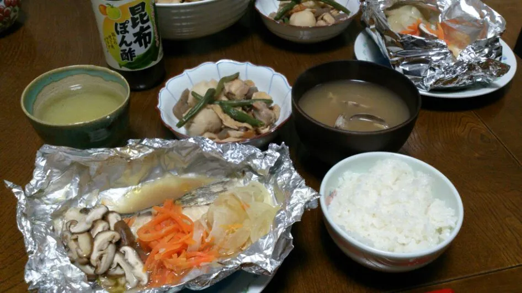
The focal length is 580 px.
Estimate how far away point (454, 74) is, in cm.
66.1
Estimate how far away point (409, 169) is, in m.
0.532
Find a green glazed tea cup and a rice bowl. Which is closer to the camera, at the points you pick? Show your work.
Green glazed tea cup: pixel (85, 129), depth ~ 53.8 cm
Rice bowl: pixel (383, 238), depth ~ 48.8 cm
Compare the depths: 48.8 < 53.8
Closer: rice bowl
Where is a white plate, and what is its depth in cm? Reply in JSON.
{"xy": [377, 57], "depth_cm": 73.8}
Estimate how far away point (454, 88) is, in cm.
67.2
